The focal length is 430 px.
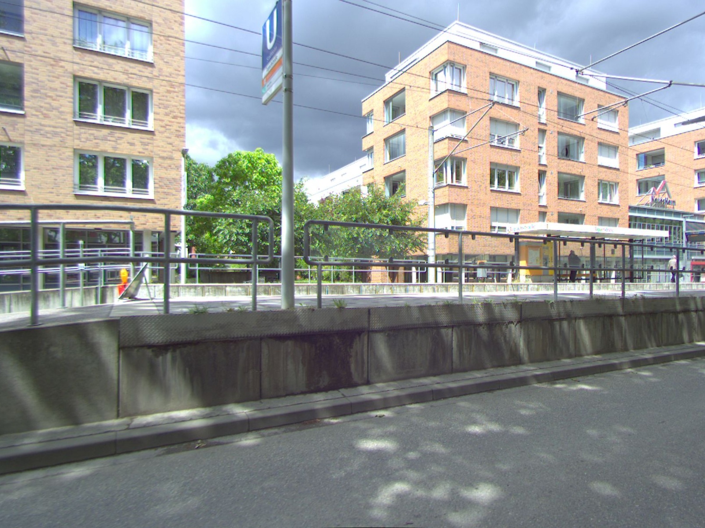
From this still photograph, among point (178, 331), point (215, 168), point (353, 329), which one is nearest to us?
point (178, 331)

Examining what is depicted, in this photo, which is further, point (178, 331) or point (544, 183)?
point (544, 183)

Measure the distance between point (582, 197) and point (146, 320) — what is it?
34.1 metres

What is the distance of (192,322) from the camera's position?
3.96 metres

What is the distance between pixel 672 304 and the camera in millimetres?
7742

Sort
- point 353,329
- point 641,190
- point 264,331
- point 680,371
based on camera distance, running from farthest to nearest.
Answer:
1. point 641,190
2. point 680,371
3. point 353,329
4. point 264,331

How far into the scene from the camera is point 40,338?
11.3ft

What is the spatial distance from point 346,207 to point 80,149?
11511 millimetres

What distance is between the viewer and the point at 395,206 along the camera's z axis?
21.6 metres

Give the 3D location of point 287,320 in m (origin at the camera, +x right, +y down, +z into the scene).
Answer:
(-0.65, 0.55, 4.39)

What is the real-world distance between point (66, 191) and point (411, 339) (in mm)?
17316

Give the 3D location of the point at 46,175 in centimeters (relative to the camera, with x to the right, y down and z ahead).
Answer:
(-1154, -321, 1707)

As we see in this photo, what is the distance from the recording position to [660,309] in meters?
7.54

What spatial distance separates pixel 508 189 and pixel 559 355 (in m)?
23.8

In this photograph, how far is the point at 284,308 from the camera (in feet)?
14.8

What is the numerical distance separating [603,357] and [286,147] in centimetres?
542

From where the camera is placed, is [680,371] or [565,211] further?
[565,211]

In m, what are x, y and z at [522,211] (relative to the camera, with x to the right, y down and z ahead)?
(11.46, -3.39, 28.66)

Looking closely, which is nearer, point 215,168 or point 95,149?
point 95,149

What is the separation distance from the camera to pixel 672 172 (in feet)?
142

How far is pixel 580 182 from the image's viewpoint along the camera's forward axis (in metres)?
31.9

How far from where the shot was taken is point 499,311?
5755 mm

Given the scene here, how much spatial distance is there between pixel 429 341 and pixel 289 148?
268cm
